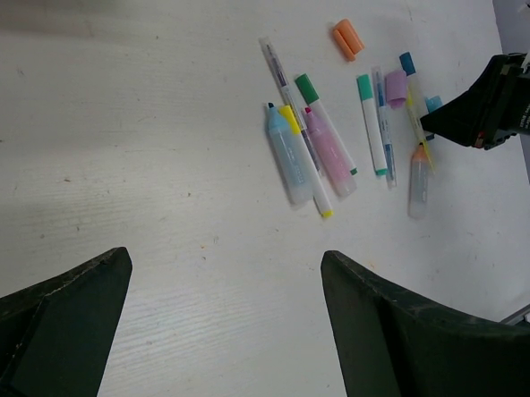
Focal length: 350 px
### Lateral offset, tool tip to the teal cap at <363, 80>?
15.6 cm to the right.

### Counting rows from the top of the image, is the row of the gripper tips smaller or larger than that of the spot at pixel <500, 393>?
Smaller.

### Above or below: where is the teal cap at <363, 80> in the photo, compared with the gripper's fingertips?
Above.

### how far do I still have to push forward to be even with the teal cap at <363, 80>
31.3 cm.

